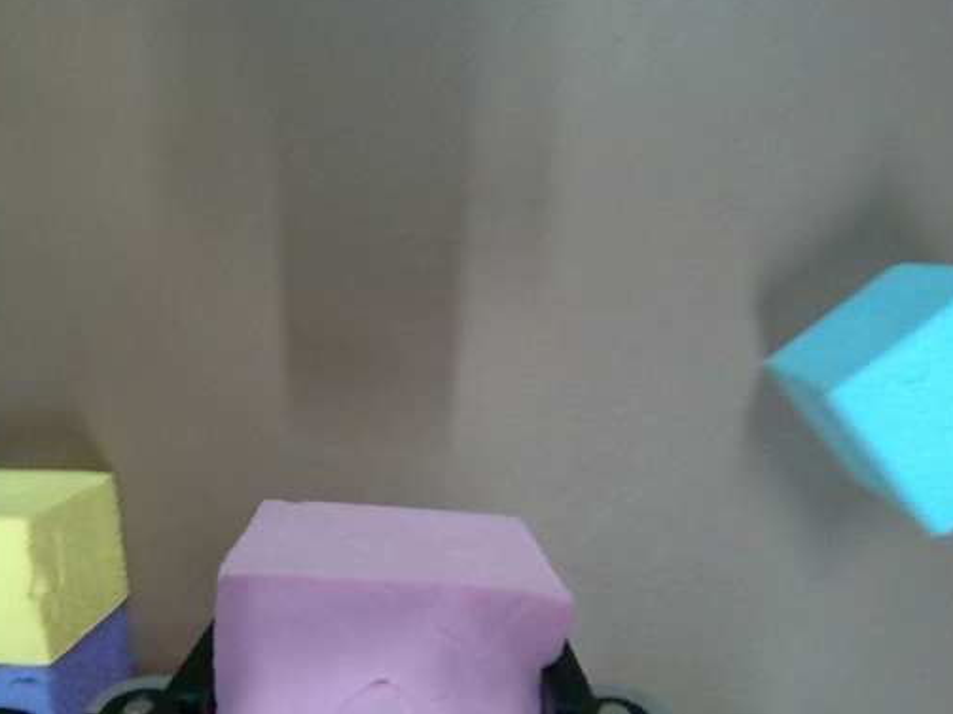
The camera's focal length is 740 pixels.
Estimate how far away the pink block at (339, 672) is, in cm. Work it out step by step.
Real span ≈ 5.4 cm
Endpoints: (217, 666), (539, 682)
Span in the image = sqrt((539 - 217)^2 + (682 - 666)^2) = 322 px
Distance from the camera = focal length * real span / span in the image = 740 * 5.4 / 322 = 12.4 cm
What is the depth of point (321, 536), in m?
0.145
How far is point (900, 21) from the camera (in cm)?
25.2
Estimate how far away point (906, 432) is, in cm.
22.4
